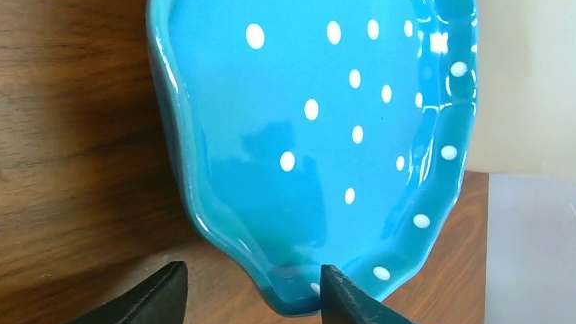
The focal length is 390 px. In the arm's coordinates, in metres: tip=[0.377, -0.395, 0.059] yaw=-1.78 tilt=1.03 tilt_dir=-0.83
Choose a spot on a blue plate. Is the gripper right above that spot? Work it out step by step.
Blue plate: at (315, 85)
Going straight down, the gripper lands at: (252, 272)
Gap right in the picture ≈ 0.023 m
Gap up in the picture ≈ 0.071 m
Picture right, in the arm's axes = (cos(yaw), sin(yaw)) = (cos(-1.78), sin(-1.78)) = (-0.208, -0.978)
Picture up, in the arm's axes = (-sin(yaw), cos(yaw)) = (0.978, -0.208)
Move = gap right · picture right + gap up · picture up = 0.023 · (-0.208, -0.978) + 0.071 · (0.978, -0.208) = (0.065, -0.037) m
New position = tip + move = (0.377, -0.395) + (0.065, -0.037) = (0.442, -0.432) m
Length of the move = √(0.065² + (-0.037)²) = 0.075 m
Lined up (within 0.02 m)? 0.075 ≥ 0.02, so no
